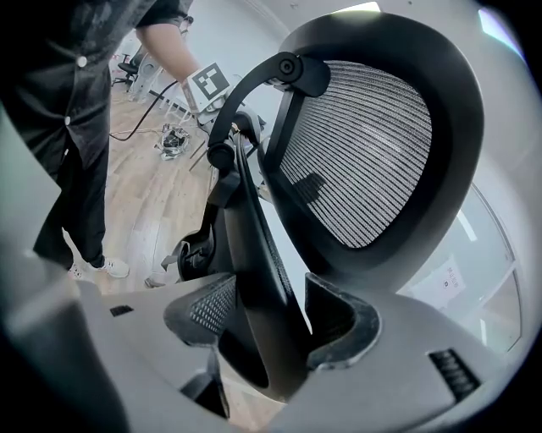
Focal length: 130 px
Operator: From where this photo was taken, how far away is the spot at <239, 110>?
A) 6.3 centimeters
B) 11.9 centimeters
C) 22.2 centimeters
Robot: C) 22.2 centimeters
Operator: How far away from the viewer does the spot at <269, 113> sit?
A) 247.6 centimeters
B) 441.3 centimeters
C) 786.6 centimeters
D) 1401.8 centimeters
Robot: A) 247.6 centimeters
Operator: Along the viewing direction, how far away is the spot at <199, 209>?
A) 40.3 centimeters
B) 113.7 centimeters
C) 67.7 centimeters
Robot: B) 113.7 centimeters
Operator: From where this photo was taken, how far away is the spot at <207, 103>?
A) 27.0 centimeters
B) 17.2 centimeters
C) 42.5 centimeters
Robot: B) 17.2 centimeters
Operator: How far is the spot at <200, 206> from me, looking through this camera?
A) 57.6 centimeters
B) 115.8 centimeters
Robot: B) 115.8 centimeters
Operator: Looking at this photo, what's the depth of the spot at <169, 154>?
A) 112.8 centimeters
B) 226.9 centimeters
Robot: A) 112.8 centimeters
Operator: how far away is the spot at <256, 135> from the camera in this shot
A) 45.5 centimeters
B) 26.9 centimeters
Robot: B) 26.9 centimeters
